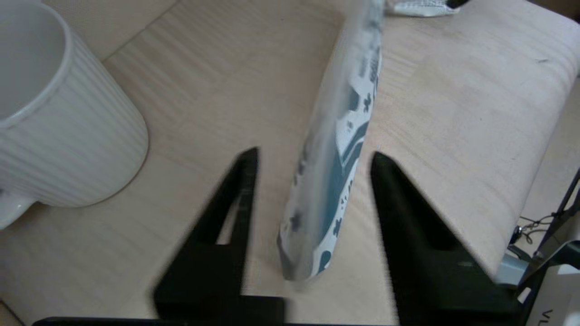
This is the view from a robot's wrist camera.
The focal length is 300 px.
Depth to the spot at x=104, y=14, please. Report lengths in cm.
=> about 25.0cm
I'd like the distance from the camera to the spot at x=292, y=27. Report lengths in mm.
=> about 279mm
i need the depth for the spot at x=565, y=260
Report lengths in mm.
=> about 358mm
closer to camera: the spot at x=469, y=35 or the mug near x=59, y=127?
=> the mug near x=59, y=127
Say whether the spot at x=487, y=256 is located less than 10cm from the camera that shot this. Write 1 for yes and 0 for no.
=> 0
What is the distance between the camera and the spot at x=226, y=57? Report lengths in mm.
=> about 263mm
